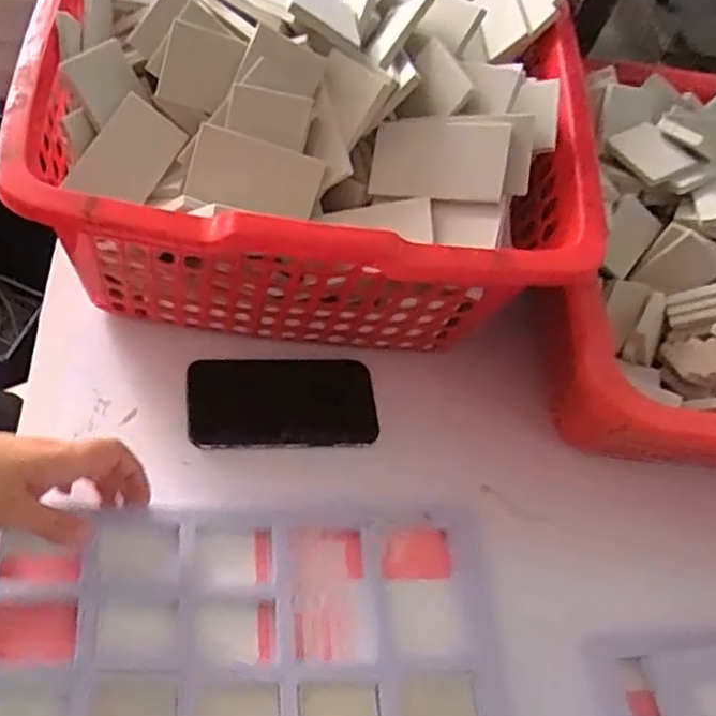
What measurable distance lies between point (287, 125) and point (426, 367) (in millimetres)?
244

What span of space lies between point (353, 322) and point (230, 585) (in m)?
0.216

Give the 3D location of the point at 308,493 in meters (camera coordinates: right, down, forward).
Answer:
(-0.040, 0.102, 0.526)

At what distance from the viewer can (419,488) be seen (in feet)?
1.809

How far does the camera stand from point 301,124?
1.645 feet

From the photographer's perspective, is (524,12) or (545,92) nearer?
(545,92)

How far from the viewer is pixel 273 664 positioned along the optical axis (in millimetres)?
452

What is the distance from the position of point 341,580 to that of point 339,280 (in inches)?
8.29

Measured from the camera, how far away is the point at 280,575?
19.11 inches

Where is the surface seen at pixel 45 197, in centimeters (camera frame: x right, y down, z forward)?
(-18.3, -9.4, 39.1)

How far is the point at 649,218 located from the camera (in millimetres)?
589

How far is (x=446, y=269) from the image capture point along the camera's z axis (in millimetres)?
452

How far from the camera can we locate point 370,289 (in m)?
0.503

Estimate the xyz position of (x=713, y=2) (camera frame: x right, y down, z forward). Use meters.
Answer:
(0.367, -0.377, 0.838)

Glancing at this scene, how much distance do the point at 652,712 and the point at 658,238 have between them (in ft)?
1.101

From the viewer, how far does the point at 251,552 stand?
19.15 inches

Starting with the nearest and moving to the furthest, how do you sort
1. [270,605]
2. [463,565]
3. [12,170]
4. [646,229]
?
[12,170] → [270,605] → [463,565] → [646,229]

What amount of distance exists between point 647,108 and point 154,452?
0.466m

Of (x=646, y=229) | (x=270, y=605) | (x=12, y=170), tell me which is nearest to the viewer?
(x=12, y=170)

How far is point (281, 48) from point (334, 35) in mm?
37

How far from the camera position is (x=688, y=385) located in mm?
562

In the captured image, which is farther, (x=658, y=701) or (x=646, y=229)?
(x=646, y=229)

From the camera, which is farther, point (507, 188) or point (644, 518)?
point (644, 518)
